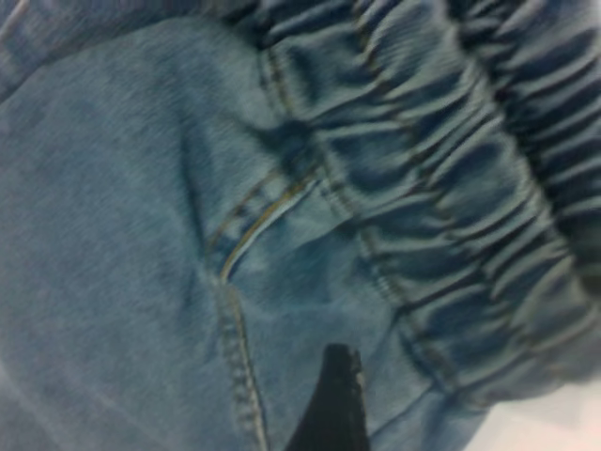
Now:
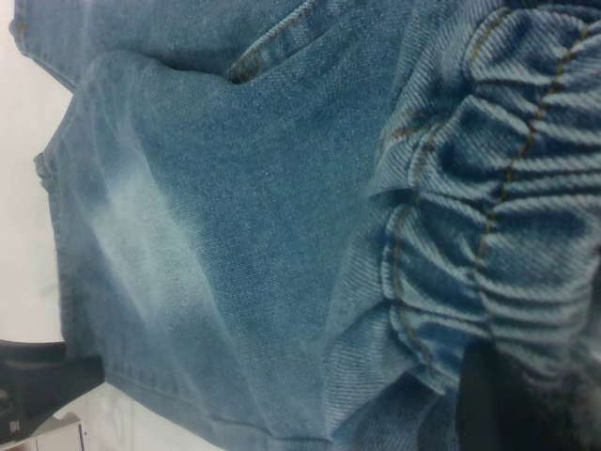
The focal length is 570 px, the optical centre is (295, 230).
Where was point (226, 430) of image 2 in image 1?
out of view
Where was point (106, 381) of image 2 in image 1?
out of view
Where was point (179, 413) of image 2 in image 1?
out of view
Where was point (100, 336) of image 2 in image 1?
out of view
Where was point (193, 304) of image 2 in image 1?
out of view
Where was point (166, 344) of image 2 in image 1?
out of view
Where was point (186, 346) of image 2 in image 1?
out of view
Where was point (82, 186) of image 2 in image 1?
out of view
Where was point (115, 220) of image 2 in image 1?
out of view
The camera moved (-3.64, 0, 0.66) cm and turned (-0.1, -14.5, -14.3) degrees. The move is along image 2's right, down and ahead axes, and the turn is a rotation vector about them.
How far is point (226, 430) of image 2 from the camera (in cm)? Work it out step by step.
Match in image 1: out of view, so can't triangulate
Depth by eye ≈ 30.8 cm
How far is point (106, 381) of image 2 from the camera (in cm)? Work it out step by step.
Match in image 1: out of view, so can't triangulate
Depth by eye ≈ 43.0 cm
